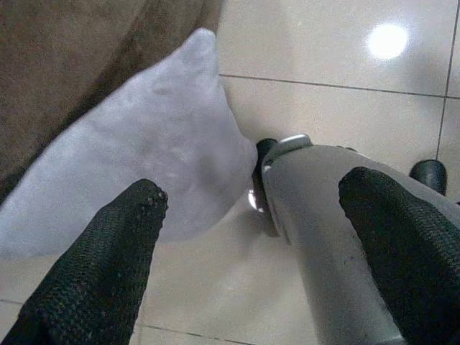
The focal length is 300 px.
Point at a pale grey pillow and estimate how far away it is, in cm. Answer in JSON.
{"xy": [136, 164], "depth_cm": 26.1}
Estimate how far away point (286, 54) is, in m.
0.617
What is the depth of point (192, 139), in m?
0.276
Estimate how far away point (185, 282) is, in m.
0.655
